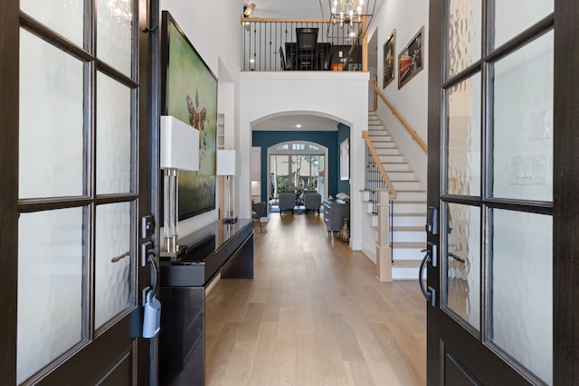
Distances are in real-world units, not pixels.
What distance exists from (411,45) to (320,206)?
790cm

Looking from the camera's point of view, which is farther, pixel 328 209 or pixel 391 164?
pixel 328 209

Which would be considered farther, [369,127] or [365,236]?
[369,127]

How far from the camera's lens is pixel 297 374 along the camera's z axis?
2.13 meters

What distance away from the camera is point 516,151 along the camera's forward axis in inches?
37.7

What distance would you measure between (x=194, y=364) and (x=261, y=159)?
10.2m

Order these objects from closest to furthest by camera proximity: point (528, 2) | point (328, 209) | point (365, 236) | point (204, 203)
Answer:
point (528, 2) → point (204, 203) → point (365, 236) → point (328, 209)

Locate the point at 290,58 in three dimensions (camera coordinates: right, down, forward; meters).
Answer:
(0.03, -3.33, 8.09)

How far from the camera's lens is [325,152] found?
12.1 metres

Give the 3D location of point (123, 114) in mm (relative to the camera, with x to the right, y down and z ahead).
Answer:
(-628, -298, 1238)

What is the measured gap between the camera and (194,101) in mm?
2912

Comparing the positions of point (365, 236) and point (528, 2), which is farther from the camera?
point (365, 236)

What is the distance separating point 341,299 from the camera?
3537 mm

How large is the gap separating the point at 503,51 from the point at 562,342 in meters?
0.79

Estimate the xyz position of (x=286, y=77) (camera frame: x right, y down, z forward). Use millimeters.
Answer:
(-59, -2156, 6094)

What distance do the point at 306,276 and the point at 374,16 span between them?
726 centimetres

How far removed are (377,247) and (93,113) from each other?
12.8 ft

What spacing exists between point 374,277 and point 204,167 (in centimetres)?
264

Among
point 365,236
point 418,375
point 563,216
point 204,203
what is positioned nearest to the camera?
point 563,216

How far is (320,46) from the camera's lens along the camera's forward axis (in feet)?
28.4

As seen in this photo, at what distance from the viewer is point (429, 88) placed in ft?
4.85

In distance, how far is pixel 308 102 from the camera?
240 inches

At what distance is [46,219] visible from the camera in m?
0.88
